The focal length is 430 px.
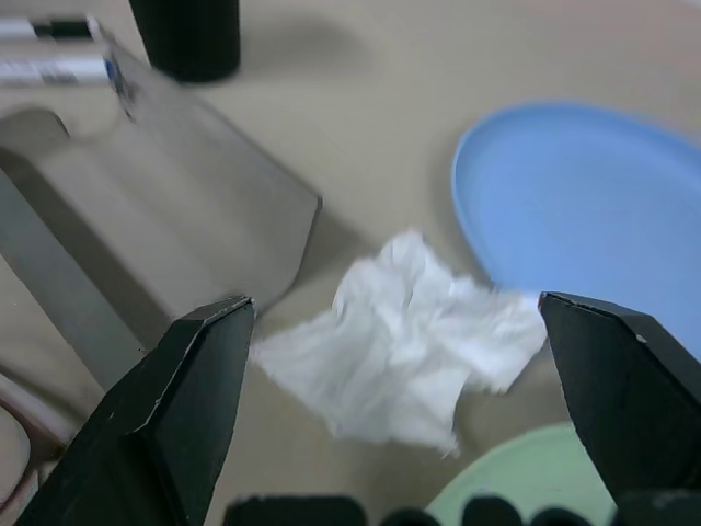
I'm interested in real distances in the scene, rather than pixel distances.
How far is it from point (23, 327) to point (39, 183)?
7.0 centimetres

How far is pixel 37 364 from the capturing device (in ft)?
0.422

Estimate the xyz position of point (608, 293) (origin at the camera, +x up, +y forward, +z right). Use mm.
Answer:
(-13, 197, 121)

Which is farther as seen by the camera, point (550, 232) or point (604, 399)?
point (550, 232)

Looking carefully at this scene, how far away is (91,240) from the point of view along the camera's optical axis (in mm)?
162

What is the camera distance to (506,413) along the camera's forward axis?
14.5 cm

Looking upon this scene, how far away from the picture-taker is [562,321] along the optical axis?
0.307 ft

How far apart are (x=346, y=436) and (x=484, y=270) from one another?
0.289 ft

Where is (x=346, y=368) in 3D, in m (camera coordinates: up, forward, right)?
(-0.033, 0.137, 0.000)

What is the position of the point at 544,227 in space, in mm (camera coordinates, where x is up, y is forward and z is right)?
(19, 214, 99)

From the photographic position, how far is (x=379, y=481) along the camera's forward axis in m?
0.127

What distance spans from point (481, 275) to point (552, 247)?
60 millimetres

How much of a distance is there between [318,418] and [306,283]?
4.8cm

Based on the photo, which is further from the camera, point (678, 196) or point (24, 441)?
point (678, 196)

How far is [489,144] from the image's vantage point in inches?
9.12

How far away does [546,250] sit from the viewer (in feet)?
0.677

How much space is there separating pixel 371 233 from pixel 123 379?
0.124 m

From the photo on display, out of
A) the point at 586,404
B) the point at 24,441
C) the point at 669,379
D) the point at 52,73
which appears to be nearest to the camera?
the point at 669,379

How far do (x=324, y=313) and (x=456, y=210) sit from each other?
8.0 centimetres

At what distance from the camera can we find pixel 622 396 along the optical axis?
7.3 centimetres

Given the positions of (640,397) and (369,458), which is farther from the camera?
(369,458)

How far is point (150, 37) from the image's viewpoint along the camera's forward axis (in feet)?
0.679

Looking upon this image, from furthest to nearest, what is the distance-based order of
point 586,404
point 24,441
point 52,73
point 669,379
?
point 52,73
point 24,441
point 586,404
point 669,379
